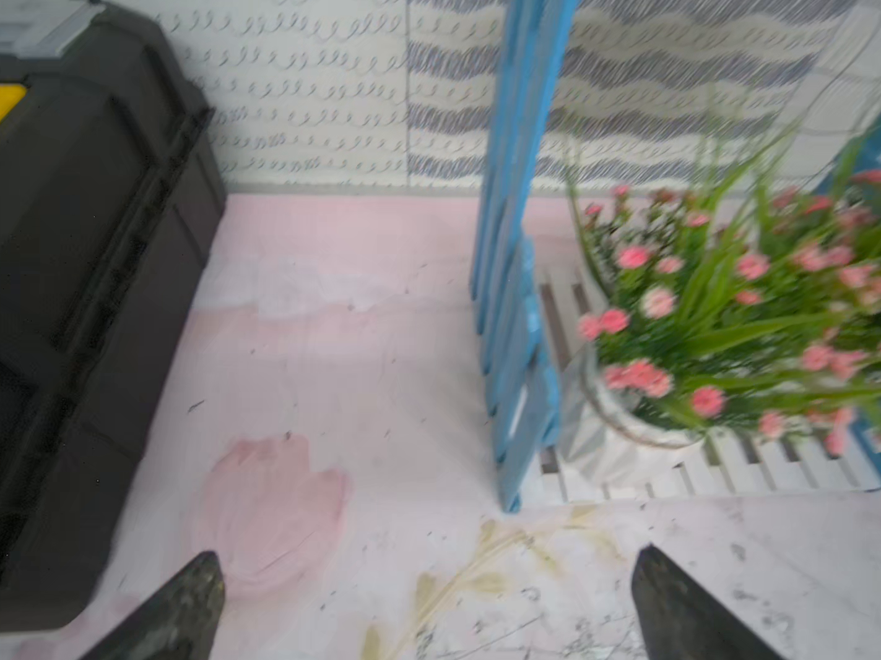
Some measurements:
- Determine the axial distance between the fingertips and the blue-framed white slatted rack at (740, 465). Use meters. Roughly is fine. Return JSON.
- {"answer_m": 0.18}
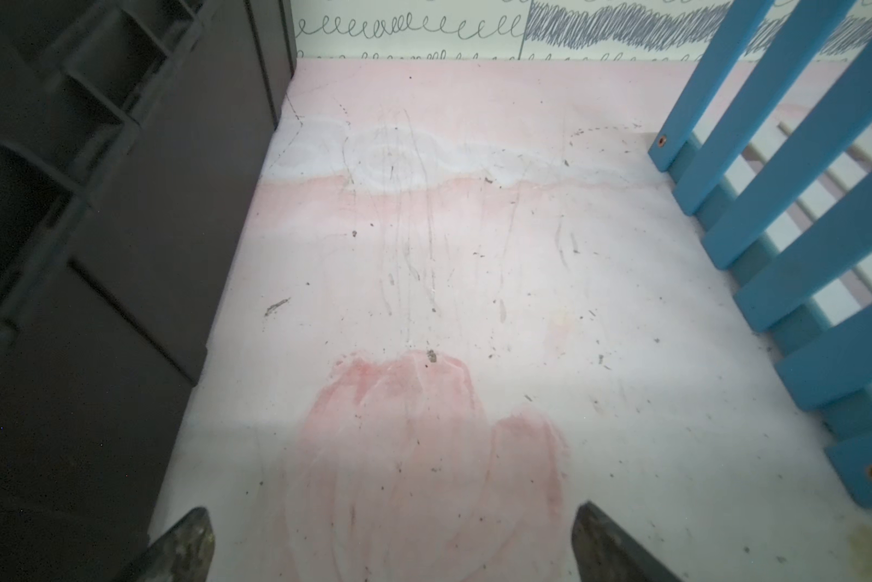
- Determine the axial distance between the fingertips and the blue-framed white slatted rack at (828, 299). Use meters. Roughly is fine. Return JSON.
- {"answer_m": 0.08}
